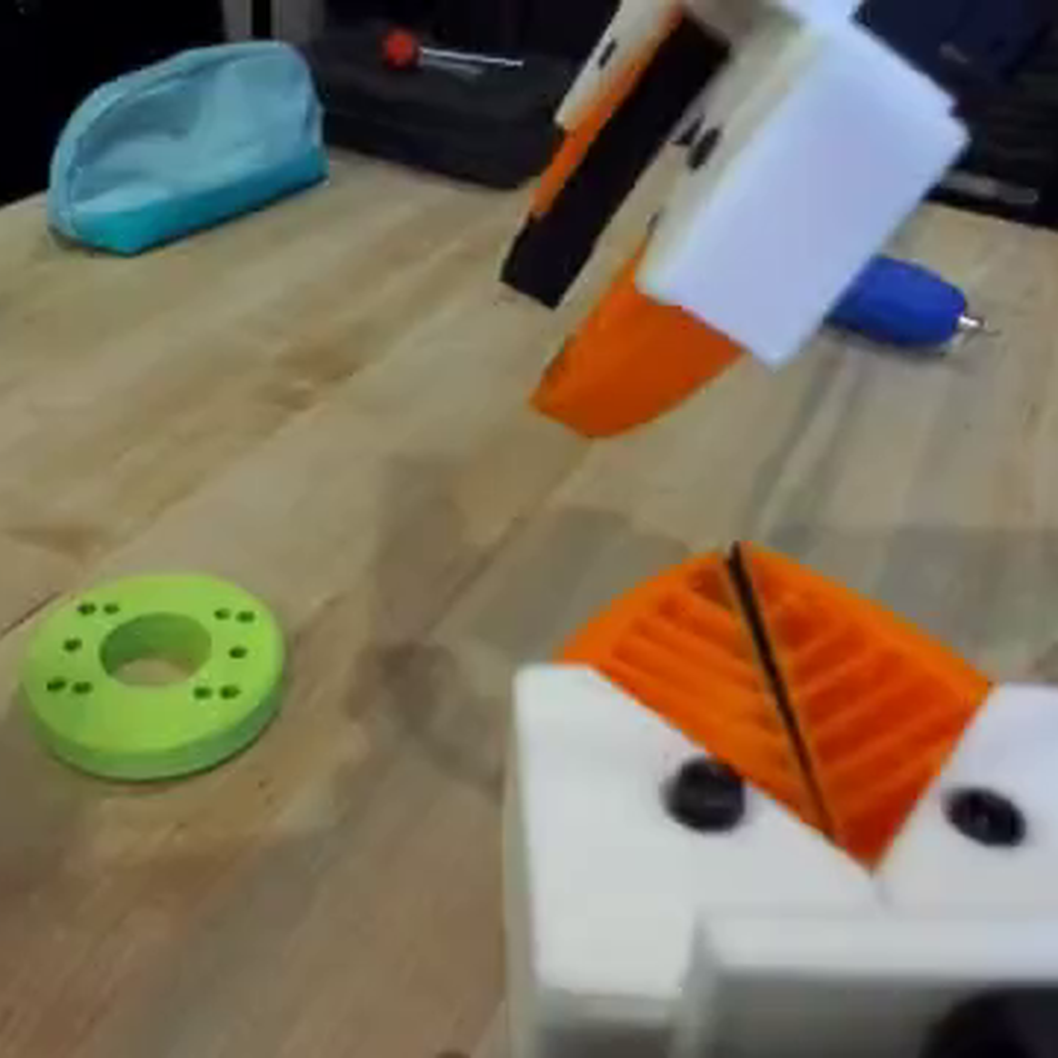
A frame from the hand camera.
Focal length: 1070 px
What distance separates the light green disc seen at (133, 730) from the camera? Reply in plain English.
Somewhere near 34.5 cm.
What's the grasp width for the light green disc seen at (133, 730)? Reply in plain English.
Maybe 8.5 cm.
